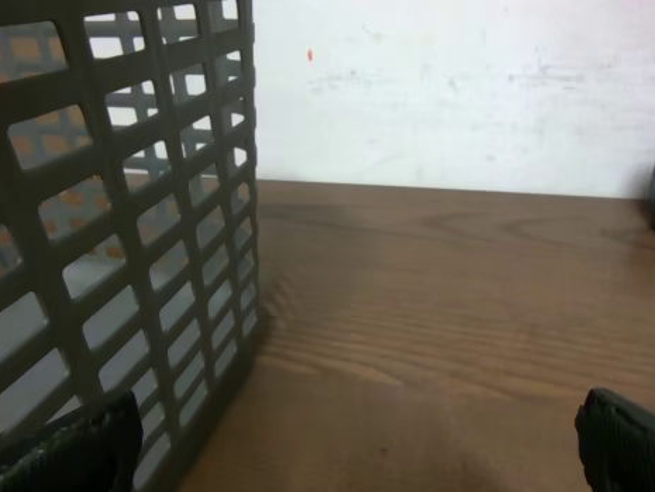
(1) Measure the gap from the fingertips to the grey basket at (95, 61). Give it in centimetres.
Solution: 13.0 centimetres
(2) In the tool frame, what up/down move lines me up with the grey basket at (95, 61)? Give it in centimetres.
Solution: up 6.4 centimetres
